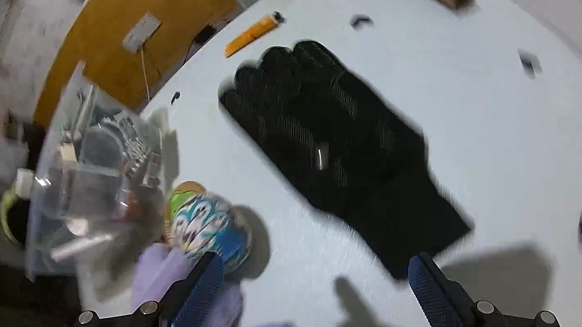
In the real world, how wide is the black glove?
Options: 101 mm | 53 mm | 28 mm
101 mm
